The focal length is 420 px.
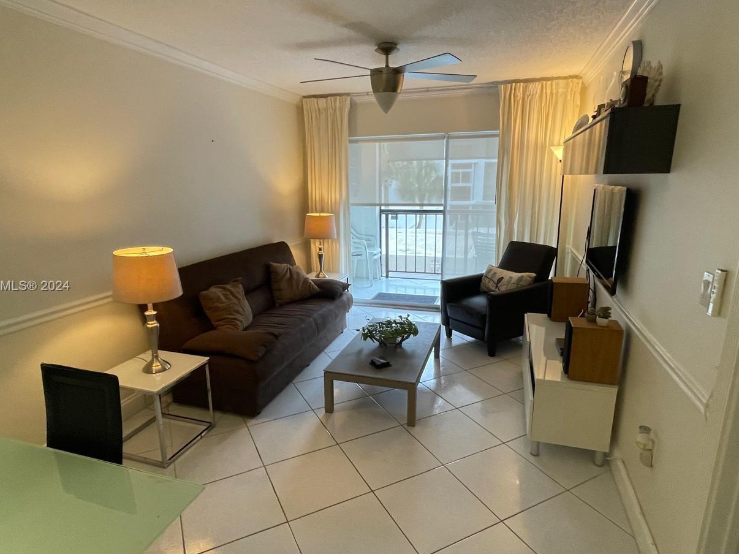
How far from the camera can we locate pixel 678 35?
1.88 metres

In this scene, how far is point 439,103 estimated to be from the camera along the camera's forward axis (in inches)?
189

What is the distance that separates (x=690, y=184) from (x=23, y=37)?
10.5 feet

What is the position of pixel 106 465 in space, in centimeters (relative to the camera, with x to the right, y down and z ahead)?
(-85, 61, 133)

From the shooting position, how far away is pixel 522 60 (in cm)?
361

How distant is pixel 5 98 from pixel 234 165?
1.94 meters

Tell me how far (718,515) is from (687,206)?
1.08 metres

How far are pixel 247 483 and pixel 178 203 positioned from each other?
218 cm

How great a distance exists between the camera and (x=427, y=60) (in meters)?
2.61

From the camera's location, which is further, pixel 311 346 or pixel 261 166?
pixel 261 166

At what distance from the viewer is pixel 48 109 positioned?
2319mm

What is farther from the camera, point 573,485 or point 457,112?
point 457,112

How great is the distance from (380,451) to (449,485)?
1.53 feet

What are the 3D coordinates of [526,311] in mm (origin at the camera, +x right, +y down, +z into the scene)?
(1436, 322, 3852)

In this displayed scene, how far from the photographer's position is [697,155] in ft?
5.19

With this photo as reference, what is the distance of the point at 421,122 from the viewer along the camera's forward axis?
4.90 m

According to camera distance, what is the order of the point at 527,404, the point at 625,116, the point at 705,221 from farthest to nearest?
the point at 527,404 → the point at 625,116 → the point at 705,221

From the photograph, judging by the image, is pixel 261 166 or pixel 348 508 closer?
pixel 348 508

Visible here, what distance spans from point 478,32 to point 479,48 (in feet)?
1.24

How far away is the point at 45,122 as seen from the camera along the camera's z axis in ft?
7.55

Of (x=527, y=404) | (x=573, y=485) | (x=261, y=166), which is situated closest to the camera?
(x=573, y=485)

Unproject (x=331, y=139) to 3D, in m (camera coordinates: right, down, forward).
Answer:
(-0.46, -1.65, 5.09)

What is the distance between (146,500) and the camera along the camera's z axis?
3.85ft
